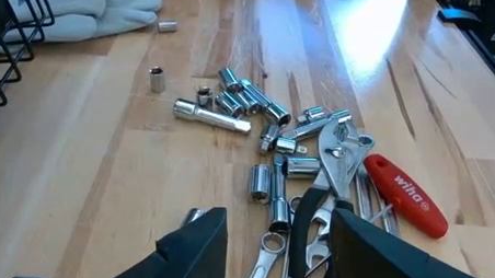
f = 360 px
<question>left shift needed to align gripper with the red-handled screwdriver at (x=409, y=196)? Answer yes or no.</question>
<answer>no</answer>
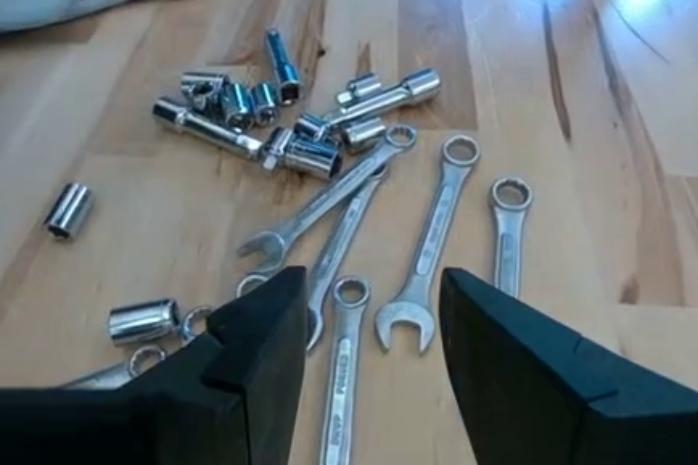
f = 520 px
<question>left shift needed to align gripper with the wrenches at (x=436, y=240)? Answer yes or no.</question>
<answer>no</answer>
